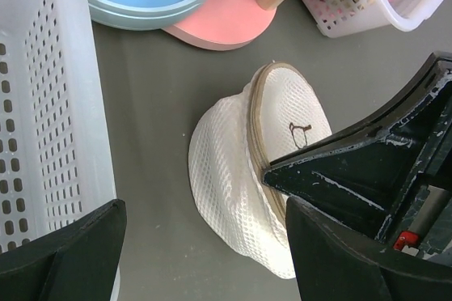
Operator: In an upside-down mirrored copy of this picture, flipped only top to bottom, which half holds the white plastic basket at (346, 2): right or left?
(A) left
(B) right
Robot: B
Operator: If the camera pans steadily, which direction, left or right, makes the white plastic basket at (346, 2) drop out of view soonest?
(A) right
(B) left
Robot: B
